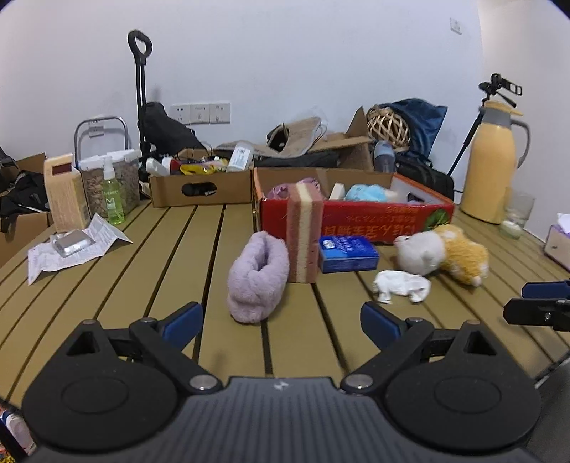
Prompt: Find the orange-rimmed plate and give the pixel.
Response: The camera can't see the orange-rimmed plate from here.

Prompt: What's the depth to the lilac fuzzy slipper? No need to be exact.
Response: 21 cm

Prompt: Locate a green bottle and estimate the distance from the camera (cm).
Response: 113,196, 41 cm

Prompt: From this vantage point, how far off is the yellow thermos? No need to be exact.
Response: 46 cm

